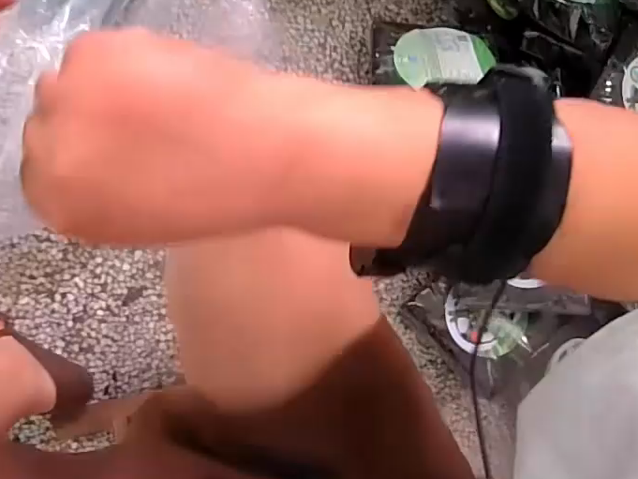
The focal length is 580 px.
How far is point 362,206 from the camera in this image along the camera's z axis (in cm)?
19.5

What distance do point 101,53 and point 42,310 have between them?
631 millimetres

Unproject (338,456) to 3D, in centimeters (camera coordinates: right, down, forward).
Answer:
(1.4, 14.4, 36.3)

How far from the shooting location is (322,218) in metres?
0.20

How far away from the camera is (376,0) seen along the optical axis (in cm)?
88.0

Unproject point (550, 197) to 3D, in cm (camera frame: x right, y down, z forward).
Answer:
(8.2, -1.3, 19.1)

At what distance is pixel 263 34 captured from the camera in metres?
0.81

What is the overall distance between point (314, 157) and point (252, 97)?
28 millimetres

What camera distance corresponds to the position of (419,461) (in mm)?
379

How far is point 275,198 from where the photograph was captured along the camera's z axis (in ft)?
0.63

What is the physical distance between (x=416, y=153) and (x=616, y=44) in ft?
2.63

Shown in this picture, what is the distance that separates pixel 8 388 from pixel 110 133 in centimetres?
47.6

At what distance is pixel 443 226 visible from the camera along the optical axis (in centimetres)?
19.9

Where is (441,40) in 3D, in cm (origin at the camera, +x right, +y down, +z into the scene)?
(18.3, -28.7, 79.7)

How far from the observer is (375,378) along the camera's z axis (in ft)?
1.22

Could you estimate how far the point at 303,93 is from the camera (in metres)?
0.19
